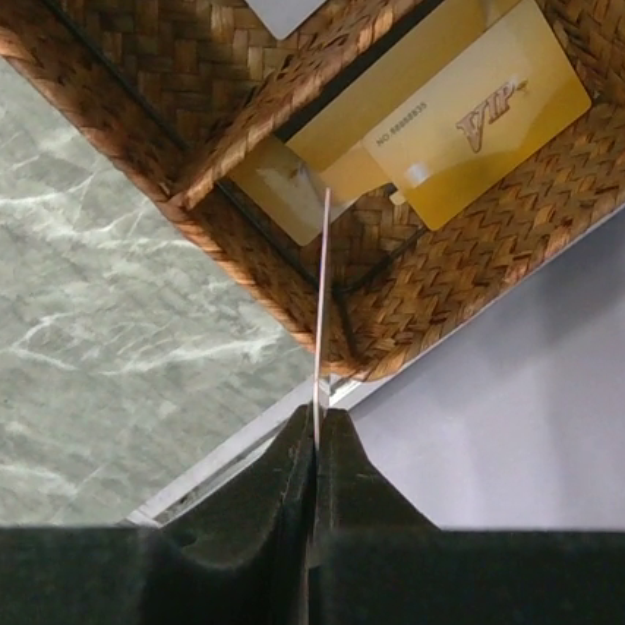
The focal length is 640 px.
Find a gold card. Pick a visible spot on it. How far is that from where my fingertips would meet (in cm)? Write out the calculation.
Where the fingertips would meet: pixel (320, 422), depth ≈ 14.9 cm
Gold card: pixel (499, 103), depth ≈ 26.3 cm
Ahead = object depth - fingertip depth = 26.3 - 14.9 = 11.4 cm
Right of the fingertips ≈ 7.0 cm
Down from the fingertips ≈ -11.8 cm
Total distance = √(ahead² + right² + down²) = √(11.4² + 7.0² + (-11.8)²) = 17.8 cm
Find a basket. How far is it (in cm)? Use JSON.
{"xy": [163, 68], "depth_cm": 24.4}
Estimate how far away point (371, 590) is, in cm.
3.1
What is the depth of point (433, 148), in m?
0.268
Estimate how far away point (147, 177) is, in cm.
19.0
